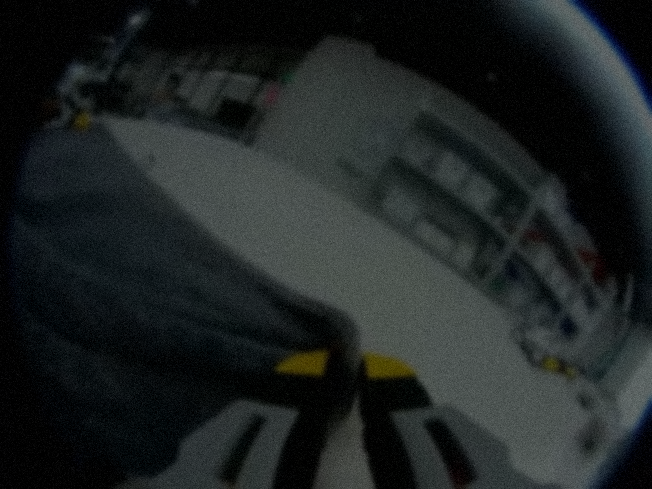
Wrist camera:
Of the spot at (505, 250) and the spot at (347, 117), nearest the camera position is the spot at (505, 250).
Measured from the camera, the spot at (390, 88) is seven feet away.
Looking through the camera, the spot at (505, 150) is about six feet away.
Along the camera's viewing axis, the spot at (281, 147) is eight feet out.
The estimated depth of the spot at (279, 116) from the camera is eight feet.
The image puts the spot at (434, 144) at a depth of seven feet.
